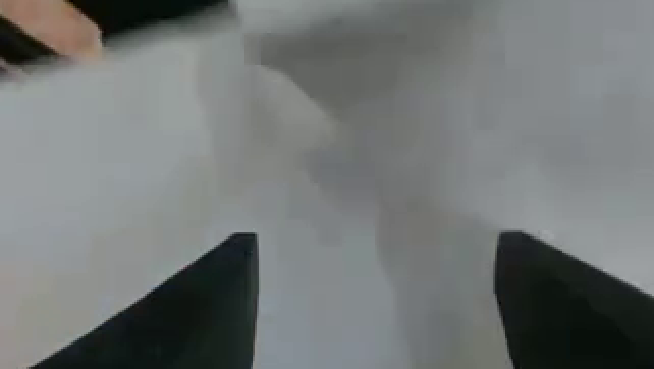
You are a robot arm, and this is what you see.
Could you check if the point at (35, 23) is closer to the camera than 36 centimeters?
No
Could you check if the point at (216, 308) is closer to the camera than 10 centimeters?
Yes
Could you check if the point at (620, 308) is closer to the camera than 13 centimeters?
Yes
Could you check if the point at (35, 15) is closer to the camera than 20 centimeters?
No
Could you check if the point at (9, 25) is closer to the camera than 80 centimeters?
Yes
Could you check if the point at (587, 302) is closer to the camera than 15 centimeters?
Yes
